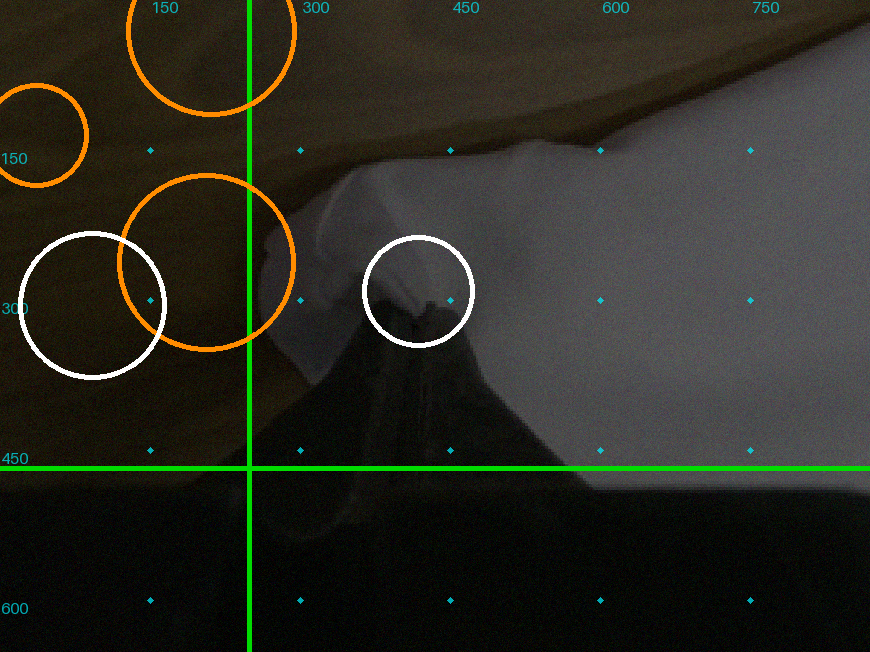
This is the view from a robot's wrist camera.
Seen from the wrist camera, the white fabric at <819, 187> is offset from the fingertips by 8.4 cm right.
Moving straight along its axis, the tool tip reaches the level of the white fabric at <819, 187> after 4.5 cm.
